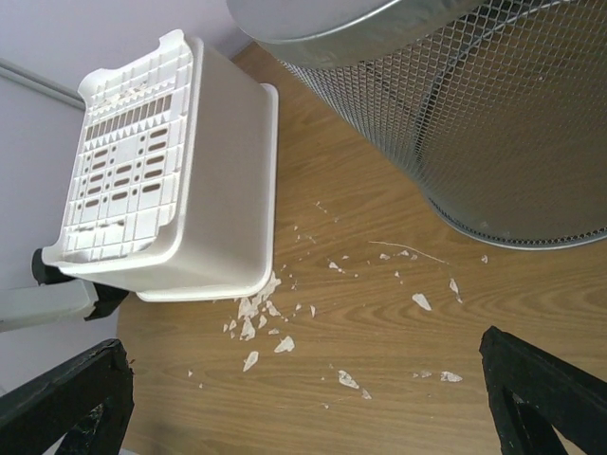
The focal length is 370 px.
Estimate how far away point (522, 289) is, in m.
0.30
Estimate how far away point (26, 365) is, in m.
0.68
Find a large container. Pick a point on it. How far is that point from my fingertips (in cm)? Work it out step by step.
Where the fingertips would meet: pixel (306, 356), depth ≈ 9.6 cm
Large container: pixel (169, 215), depth ≈ 40.4 cm
Forward = object depth - fingertip depth = 40.4 - 9.6 = 30.8 cm
Right of the fingertips ≈ -14.8 cm
Down from the fingertips ≈ -4.7 cm
Straight-line distance = √(forward² + right² + down²) = √(30.8² + (-14.8)² + (-4.7)²) = 34.5 cm
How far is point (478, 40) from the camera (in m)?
0.12
